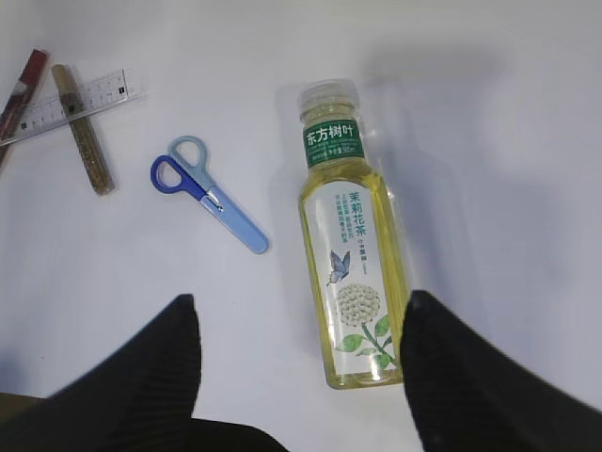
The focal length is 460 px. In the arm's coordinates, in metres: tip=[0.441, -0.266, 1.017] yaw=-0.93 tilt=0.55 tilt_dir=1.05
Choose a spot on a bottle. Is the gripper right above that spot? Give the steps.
Bottle: pixel (360, 291)
Going straight down, the gripper lands at: (357, 267)
Offset right in the picture ≈ 0.001 m
Offset up in the picture ≈ -0.015 m
Picture right, in the arm's axes = (cos(yaw), sin(yaw)) = (cos(-0.93), sin(-0.93)) = (0.598, -0.802)
Picture up, in the arm's axes = (-sin(yaw), cos(yaw)) = (0.802, 0.598)
Move = offset right × picture right + offset up × picture up = 0.001 × (0.598, -0.802) + (-0.015) × (0.802, 0.598) = (-0.011, -0.010) m
Target = tip + move = (0.441, -0.266) + (-0.011, -0.010) = (0.430, -0.276) m
Distance to move = √((-0.011)² + (-0.010)²) = 0.015 m
Lined up (within 0.02 m)? 0.015 < 0.02, so yes
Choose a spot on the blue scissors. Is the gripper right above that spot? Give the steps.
Blue scissors: pixel (198, 183)
Going straight down, the gripper lands at: (357, 267)
Offset right in the picture ≈ -0.137 m
Offset up in the picture ≈ 0.064 m
Picture right, in the arm's axes = (cos(yaw), sin(yaw)) = (cos(-0.93), sin(-0.93)) = (0.598, -0.802)
Picture up, in the arm's axes = (-sin(yaw), cos(yaw)) = (0.802, 0.598)
Move = offset right × picture right + offset up × picture up = -0.137 × (0.598, -0.802) + 0.064 × (0.802, 0.598) = (-0.031, 0.148) m
Target = tip + move = (0.441, -0.266) + (-0.031, 0.148) = (0.410, -0.118) m
Distance to move = √((-0.031)² + 0.148²) = 0.151 m
Lined up (within 0.02 m)? 0.151 ≥ 0.02, so no
